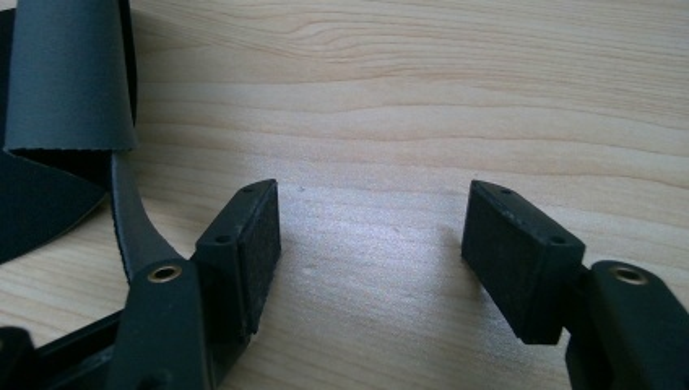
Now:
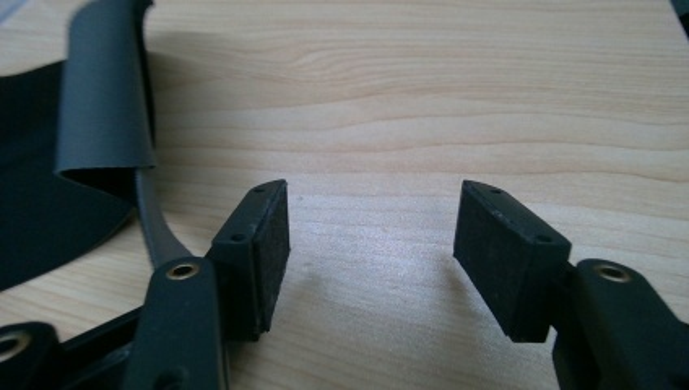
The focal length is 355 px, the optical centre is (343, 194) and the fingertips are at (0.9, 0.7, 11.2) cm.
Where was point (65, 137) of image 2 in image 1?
[18, 106]
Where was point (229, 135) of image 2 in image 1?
[220, 112]
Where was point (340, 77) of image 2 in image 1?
[345, 54]
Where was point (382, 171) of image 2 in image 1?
[393, 163]
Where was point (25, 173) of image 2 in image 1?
out of view
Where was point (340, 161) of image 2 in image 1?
[346, 149]
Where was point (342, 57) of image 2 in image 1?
[347, 32]
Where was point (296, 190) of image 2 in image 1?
[297, 181]
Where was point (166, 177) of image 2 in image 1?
[145, 158]
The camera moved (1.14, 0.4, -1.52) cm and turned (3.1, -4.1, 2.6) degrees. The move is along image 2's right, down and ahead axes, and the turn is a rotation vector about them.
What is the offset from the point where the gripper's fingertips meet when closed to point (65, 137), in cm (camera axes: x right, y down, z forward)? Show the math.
In image 1: (18, 106)
Lens distortion: small
With the camera's turn undone = (18, 106) rotated by (-3.1, 4.1, -2.6) degrees = (62, 144)
Shift in y = 144 − 137 = 7 px, too small to triangulate
Depth by eye ≈ 10.5 cm
Right of the camera = (x − centre x) × depth / focal length = (65 − 343) × 10.5 / 355 = -8.2 cm
Down from the camera = (y − centre y) × depth / focal length = (137 − 194) × 10.5 / 355 = -1.7 cm
Offset = (right, down, depth) − fingertips = (-8.2, -1.7, 10.5) − (0.9, 0.7, 11.2) = (-9.1, -2.4, -0.7) cm
Between the fingers? no
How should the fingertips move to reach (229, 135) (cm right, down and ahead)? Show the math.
In image 1: (220, 112)
Lens distortion: small
With the camera's turn undone = (220, 112) rotated by (-3.1, 4.1, -2.6) degrees = (246, 138)
Shift in x = 246 − 229 = 17 px
Pixels from centre = 246 − 343 = -97 px
Depth = (focal length × move right − pixels from centre × move ahead) / shift = (355 × 1.14 − (-97) × (-1.52)) / 17 = (404.7 − 147.44) / 17 = 257.26 / 17 = 15.1 cm
Right of the camera = (x − centre x) × depth / focal length = (229 − 343) × 15.1 / 355 = -4.8 cm
Down from the camera = (y − centre y) × depth / focal length = (135 − 194) × 15.1 / 355 = -2.5 cm
Offset = (right, down, depth) − fingertips = (-4.8, -2.5, 15.1) − (0.9, 0.7, 11.2) = (-5.7, -3.2, 3.9) cm
Between the fingers? no
